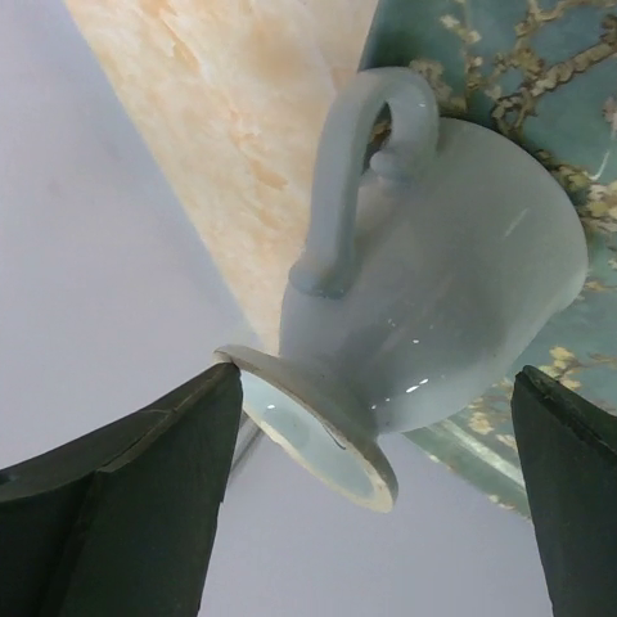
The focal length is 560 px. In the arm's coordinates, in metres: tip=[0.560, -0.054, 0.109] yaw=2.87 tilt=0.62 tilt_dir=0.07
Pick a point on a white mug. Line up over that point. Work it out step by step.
White mug: pixel (437, 270)
Where the gripper would land: (372, 380)
Offset right in the picture ≈ 0.001 m
Offset up in the picture ≈ 0.020 m
Picture right, in the arm's axes = (cos(yaw), sin(yaw)) = (cos(2.87), sin(2.87)) = (-0.963, 0.268)
Picture up, in the arm's axes = (-sin(yaw), cos(yaw)) = (-0.268, -0.963)
Move = offset right * picture right + offset up * picture up = 0.001 * (-0.963, 0.268) + 0.020 * (-0.268, -0.963) = (-0.006, -0.019) m
Goal = tip + move = (0.560, -0.054) + (-0.006, -0.019) = (0.554, -0.073) m
Distance to move = sqrt((-0.006)^2 + (-0.019)^2) = 0.01992 m
Already lined up (within 0.02 m)? 0.01992 < 0.02, so yes
